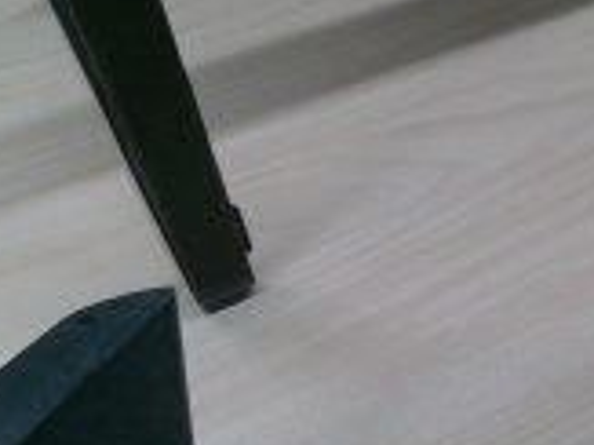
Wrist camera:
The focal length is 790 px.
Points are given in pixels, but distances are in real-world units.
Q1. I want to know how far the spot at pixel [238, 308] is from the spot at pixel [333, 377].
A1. 0.041 metres

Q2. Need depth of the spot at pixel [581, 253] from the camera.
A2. 0.229 metres

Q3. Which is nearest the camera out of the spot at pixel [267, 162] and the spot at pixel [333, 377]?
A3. the spot at pixel [333, 377]

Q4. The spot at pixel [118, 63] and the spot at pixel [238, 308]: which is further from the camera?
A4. the spot at pixel [238, 308]

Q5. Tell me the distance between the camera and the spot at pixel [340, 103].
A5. 0.310 metres

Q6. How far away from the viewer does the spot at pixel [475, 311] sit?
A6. 0.220 metres

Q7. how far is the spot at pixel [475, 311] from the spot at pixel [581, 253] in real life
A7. 0.039 metres

